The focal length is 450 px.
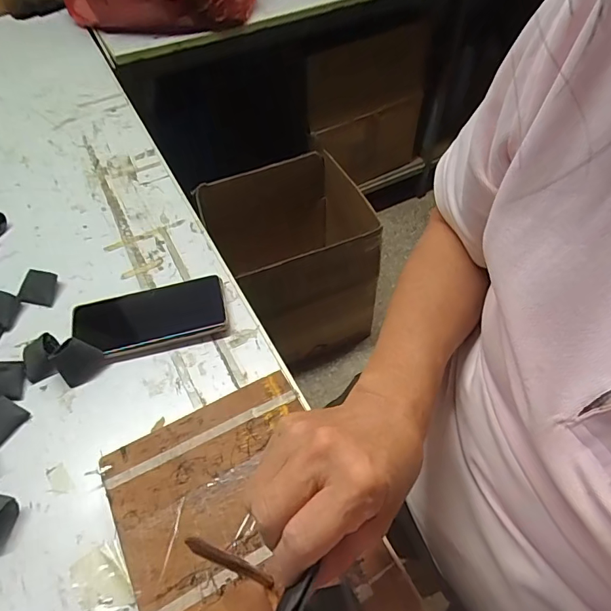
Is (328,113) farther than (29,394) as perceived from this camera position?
Yes

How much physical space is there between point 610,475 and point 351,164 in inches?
49.14

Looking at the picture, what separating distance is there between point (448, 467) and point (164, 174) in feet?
1.756

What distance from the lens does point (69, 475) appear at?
39.2 centimetres

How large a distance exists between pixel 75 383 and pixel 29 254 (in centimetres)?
21.2

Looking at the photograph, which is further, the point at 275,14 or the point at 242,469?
the point at 275,14

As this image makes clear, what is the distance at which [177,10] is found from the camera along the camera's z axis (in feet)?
2.628

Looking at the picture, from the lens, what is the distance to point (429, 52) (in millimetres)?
1266

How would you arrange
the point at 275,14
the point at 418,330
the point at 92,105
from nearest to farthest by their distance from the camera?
the point at 418,330 < the point at 92,105 < the point at 275,14

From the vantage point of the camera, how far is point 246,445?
39.1 cm

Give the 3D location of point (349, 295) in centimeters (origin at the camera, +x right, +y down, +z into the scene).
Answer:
(11.2, -2.6, 114.5)

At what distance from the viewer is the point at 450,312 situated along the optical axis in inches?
12.70

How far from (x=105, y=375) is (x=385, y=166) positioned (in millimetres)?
1240

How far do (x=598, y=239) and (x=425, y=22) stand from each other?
1186 millimetres

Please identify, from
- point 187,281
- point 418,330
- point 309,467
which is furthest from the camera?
point 187,281

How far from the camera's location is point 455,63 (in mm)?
1378

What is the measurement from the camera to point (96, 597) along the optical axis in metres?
0.337

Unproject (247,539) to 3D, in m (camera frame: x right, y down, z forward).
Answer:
(-0.045, 0.182, 0.347)

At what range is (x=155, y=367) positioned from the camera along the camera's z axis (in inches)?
17.94

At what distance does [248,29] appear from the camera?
0.892 metres

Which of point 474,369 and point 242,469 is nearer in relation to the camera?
point 474,369

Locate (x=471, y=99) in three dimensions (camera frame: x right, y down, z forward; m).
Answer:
(0.571, -0.709, 1.534)

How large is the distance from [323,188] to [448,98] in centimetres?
56.9
